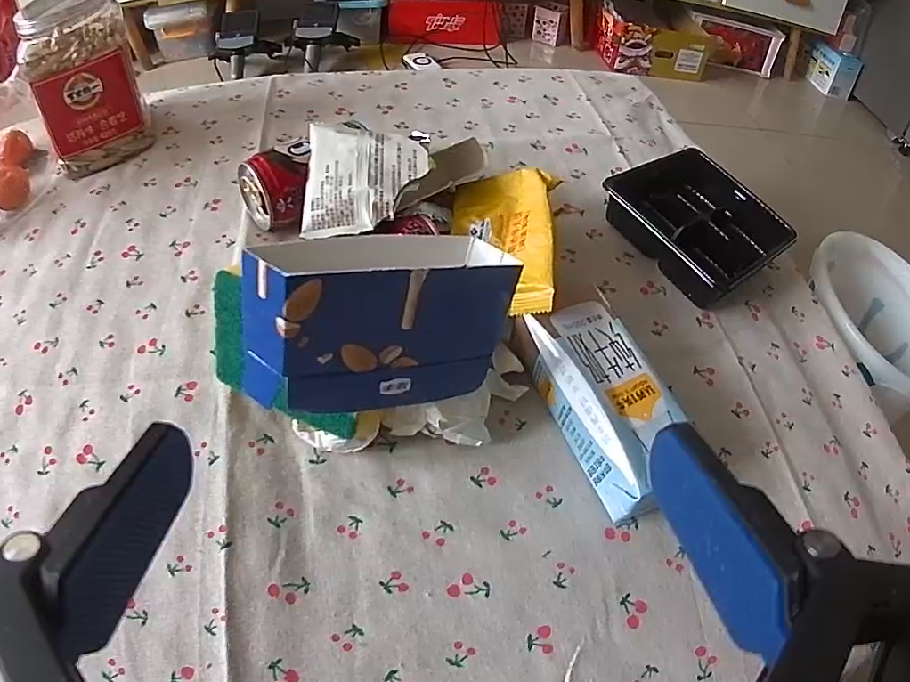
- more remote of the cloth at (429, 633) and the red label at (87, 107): The red label
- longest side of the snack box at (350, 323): 105 millimetres
